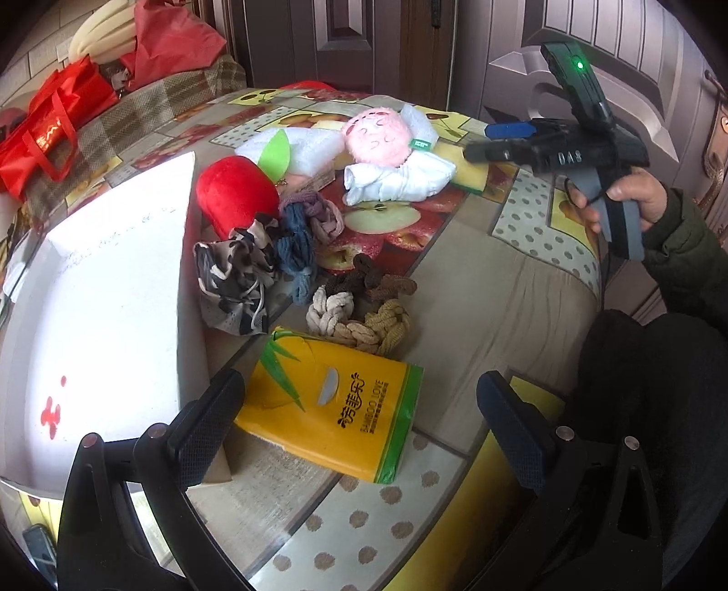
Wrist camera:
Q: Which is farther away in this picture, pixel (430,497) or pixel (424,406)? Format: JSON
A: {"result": "pixel (424,406)"}
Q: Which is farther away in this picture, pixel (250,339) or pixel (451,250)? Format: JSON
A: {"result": "pixel (451,250)"}
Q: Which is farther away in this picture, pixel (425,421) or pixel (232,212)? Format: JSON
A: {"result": "pixel (232,212)"}
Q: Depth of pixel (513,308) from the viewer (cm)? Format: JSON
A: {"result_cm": 17.0}
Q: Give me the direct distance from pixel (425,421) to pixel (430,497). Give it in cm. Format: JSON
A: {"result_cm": 4.0}
